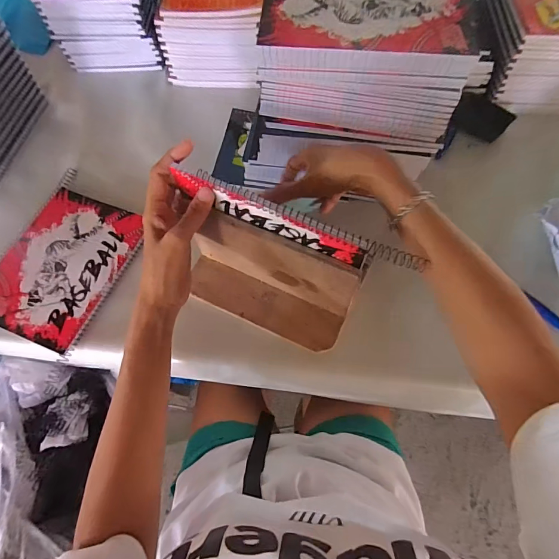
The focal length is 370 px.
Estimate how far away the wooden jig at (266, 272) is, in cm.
39.3
